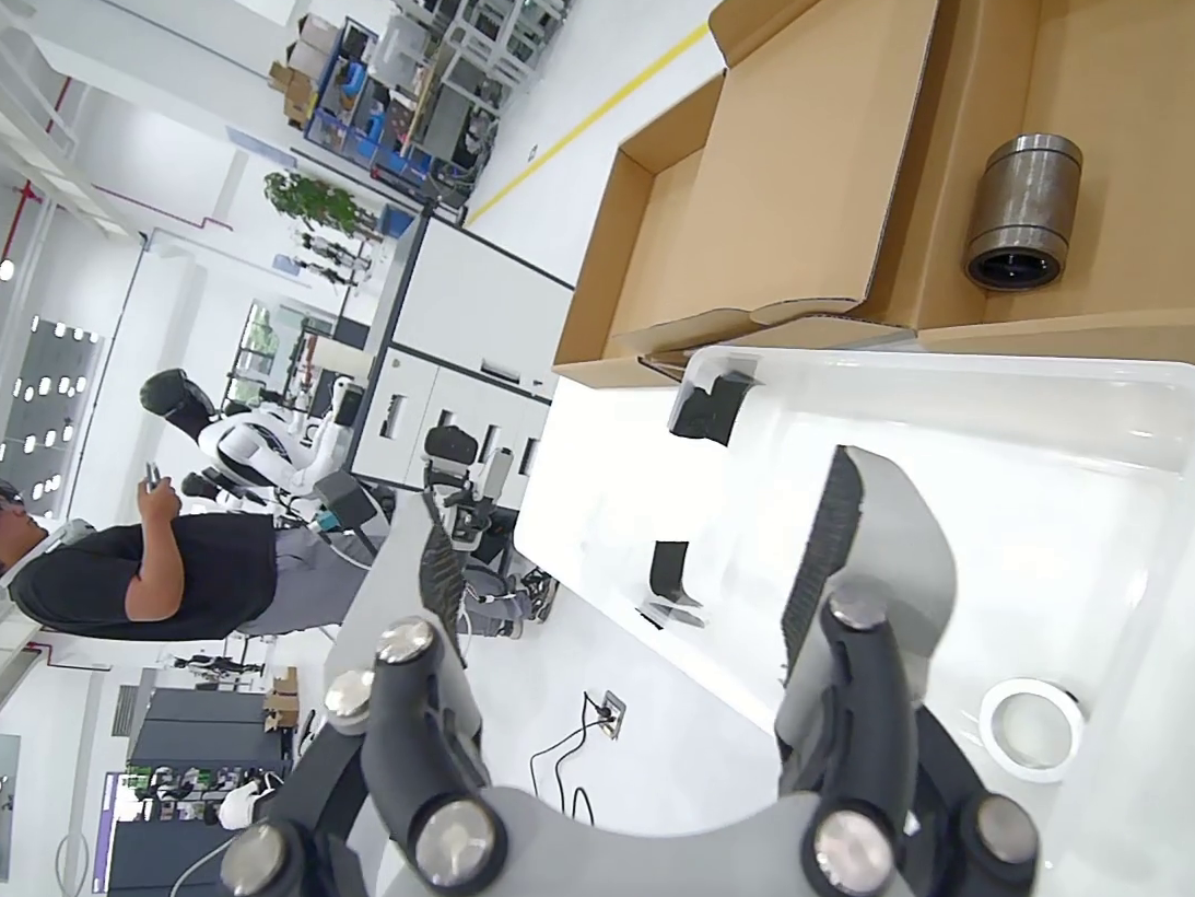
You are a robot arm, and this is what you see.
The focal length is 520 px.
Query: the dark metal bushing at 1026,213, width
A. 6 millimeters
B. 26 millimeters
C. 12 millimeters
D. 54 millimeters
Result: D
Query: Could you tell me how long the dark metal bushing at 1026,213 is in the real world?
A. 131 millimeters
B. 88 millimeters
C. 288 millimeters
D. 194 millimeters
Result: B
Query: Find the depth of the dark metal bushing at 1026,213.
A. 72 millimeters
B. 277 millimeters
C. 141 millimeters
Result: B
